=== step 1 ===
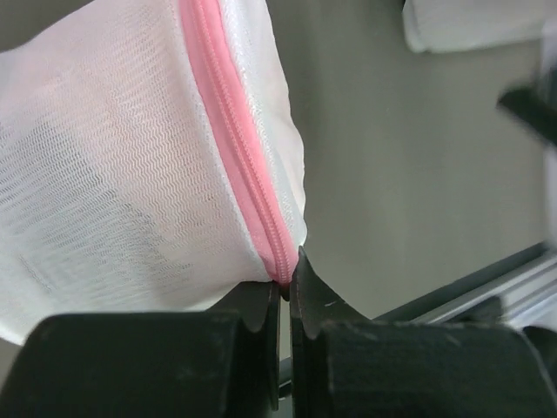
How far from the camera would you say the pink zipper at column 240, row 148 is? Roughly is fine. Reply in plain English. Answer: 88 mm.
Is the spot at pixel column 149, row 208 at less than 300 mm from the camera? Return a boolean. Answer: true
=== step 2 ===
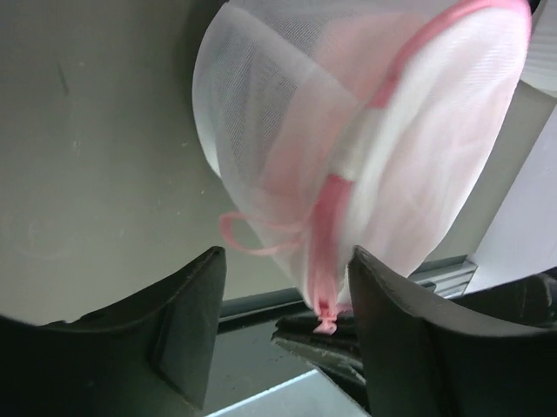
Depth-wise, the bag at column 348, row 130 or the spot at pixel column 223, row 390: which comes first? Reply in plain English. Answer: Should be the bag at column 348, row 130.
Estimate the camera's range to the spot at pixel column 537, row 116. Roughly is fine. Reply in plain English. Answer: 601 mm, roughly.
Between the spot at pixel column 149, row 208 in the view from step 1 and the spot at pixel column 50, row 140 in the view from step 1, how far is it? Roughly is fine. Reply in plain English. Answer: Roughly 38 mm.
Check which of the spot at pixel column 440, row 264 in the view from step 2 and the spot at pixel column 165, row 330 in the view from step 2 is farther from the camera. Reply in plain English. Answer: It's the spot at pixel column 440, row 264 in the view from step 2.
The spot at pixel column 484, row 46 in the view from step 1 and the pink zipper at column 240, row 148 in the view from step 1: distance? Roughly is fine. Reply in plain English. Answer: ~525 mm
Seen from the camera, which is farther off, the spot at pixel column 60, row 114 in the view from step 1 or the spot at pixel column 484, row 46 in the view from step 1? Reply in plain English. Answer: The spot at pixel column 484, row 46 in the view from step 1 is the farther one.
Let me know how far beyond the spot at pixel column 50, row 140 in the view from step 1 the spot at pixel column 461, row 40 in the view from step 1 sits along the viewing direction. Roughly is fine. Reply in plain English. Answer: Estimated 249 mm.
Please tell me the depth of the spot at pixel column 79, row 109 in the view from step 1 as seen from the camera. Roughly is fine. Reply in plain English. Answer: 104 mm from the camera.
